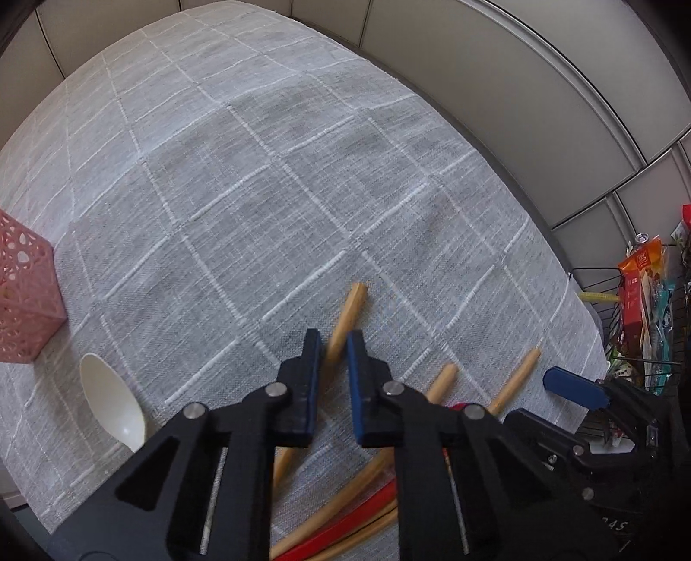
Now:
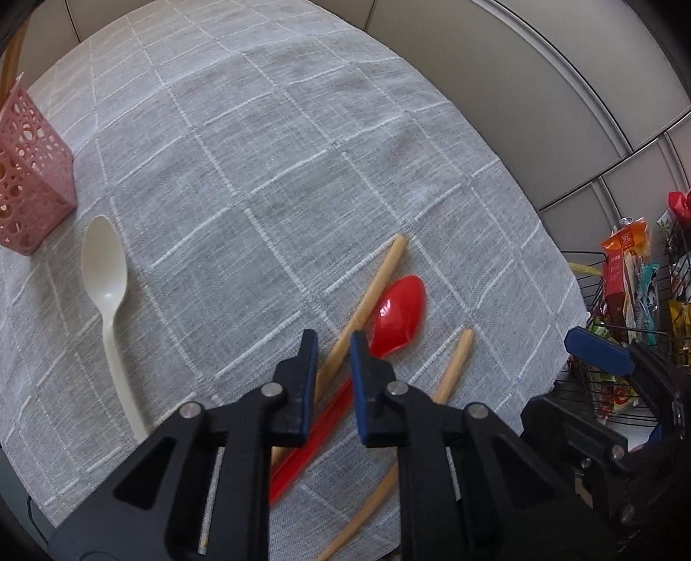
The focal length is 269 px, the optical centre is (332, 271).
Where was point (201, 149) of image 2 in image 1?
[193, 257]
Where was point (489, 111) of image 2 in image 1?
[497, 127]
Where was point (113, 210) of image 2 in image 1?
[107, 333]
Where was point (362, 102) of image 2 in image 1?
[380, 170]
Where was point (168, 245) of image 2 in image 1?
[178, 382]
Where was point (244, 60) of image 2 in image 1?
[230, 117]
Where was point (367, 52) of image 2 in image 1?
[376, 91]
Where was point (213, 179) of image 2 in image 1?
[213, 302]
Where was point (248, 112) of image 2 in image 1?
[242, 200]
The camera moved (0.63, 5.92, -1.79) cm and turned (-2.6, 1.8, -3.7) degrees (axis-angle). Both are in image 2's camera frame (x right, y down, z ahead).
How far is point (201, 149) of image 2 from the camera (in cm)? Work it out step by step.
In image 1: (193, 257)
Lens distortion: too large to triangulate
Estimated depth ≈ 14.1 cm
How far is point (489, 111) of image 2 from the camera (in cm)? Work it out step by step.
In image 1: (497, 127)
Lens distortion: too large to triangulate
Estimated depth ≈ 46.6 cm
